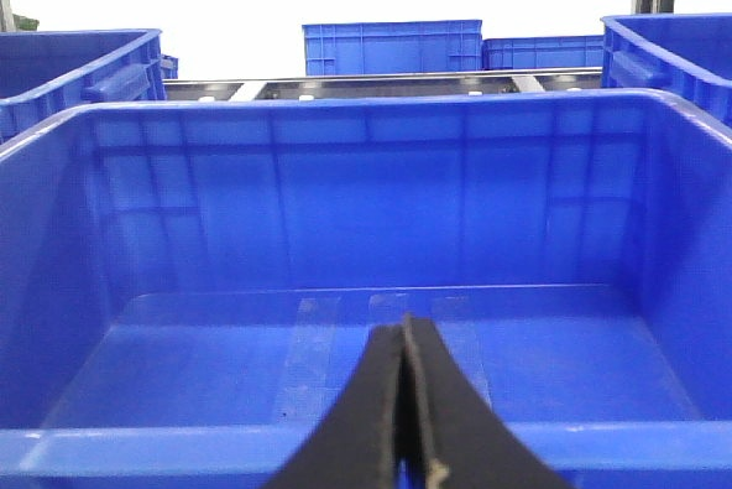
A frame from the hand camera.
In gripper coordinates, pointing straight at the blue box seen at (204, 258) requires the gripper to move down.
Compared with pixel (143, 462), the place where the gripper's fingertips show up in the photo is higher.
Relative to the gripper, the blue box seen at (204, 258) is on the left.
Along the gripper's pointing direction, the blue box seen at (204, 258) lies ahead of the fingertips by 32.9 cm.
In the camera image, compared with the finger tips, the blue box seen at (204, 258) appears higher.
